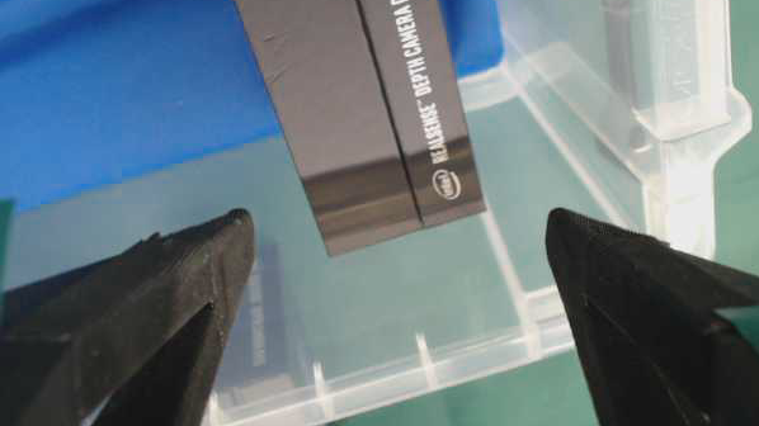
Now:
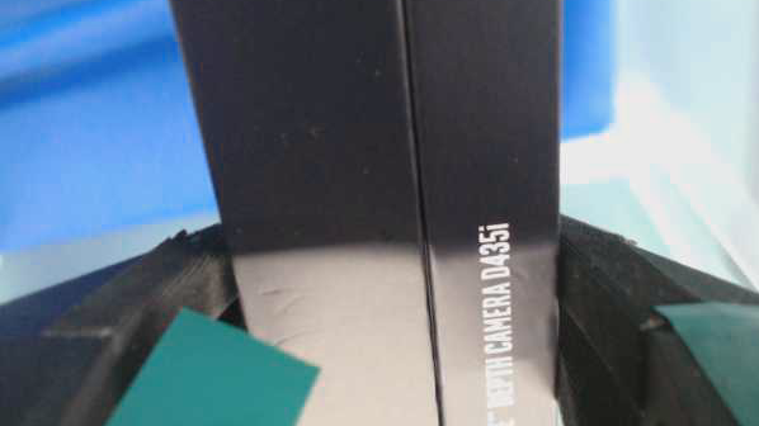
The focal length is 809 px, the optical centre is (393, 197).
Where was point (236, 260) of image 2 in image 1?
moved
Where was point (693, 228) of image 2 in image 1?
[577, 130]
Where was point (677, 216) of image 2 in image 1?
[564, 123]
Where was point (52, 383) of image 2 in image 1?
on the gripper
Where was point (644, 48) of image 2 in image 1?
out of view
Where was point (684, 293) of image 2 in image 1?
on the gripper
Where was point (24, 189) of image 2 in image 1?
out of view
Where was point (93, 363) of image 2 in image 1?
on the gripper
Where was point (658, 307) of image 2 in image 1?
on the gripper
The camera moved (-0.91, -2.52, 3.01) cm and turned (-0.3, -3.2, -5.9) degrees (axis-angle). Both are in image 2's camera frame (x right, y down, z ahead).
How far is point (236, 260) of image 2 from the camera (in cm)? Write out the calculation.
In image 1: it moved, so can't triangulate
Depth by eye ≈ 13.0 cm
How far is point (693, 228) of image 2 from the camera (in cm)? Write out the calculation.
In image 1: (577, 130)
Lens distortion: small
Without the rotation = (577, 130) rotated by (0.3, 3.2, 5.9) degrees = (631, 147)
Disparity in y = 147 − 228 = -81 px
Pixels from centre = 147 − 197 = -50 px
Depth = (focal length × move down − pixels from centre × move ahead) ÷ disparity = (809 × (-2.52) − (-50) × 3.01) ÷ (-81) = (-2038.68 − (-150.5)) ÷ (-81) = -1888.18 ÷ (-81) = 23.3 cm
